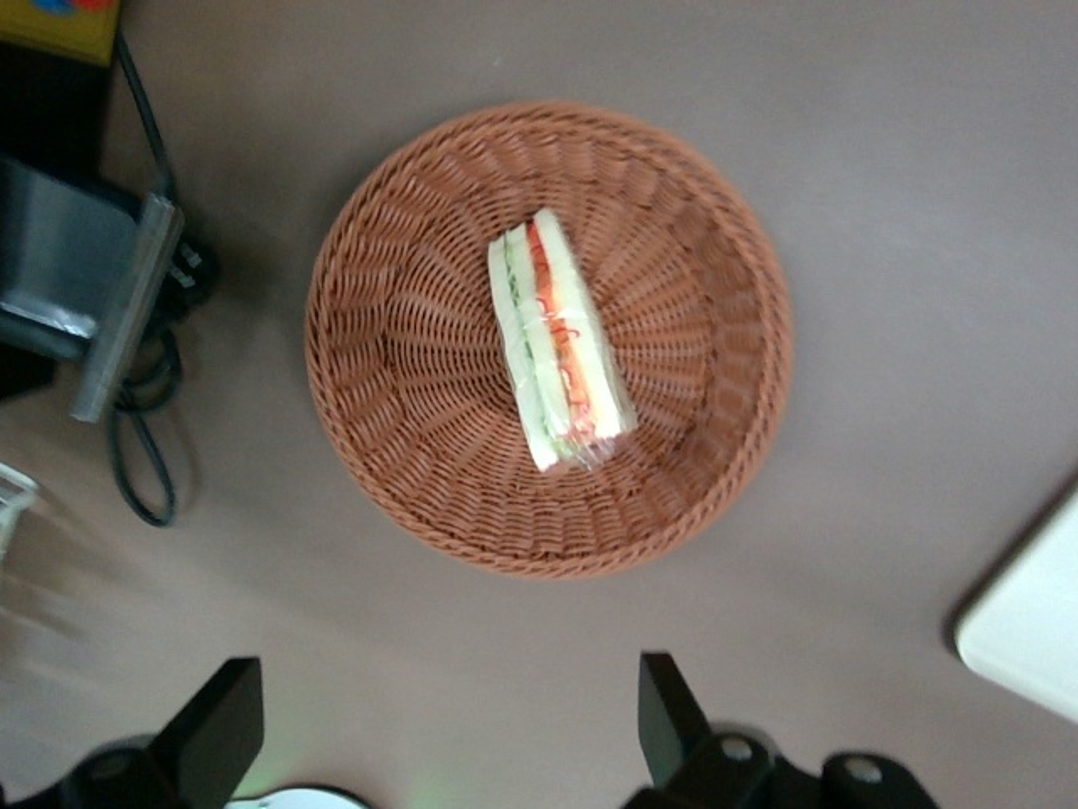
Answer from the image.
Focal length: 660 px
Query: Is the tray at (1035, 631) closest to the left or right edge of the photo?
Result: Right.
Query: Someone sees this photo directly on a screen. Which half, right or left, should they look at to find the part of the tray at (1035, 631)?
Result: Right.
